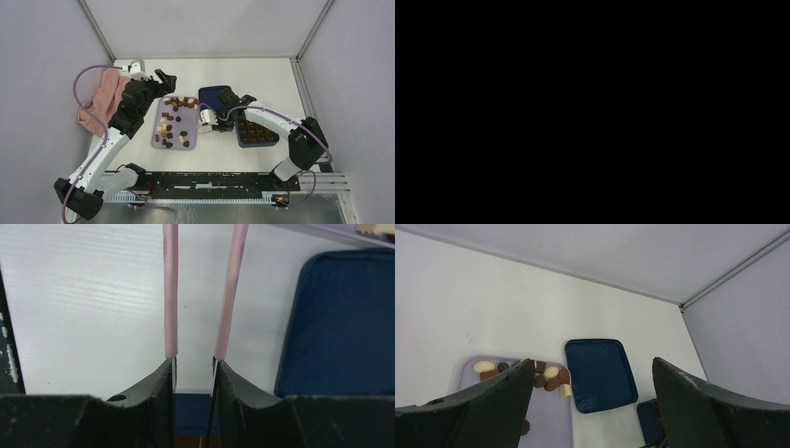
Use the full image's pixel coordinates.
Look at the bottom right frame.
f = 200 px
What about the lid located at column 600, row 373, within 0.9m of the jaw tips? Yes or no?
yes
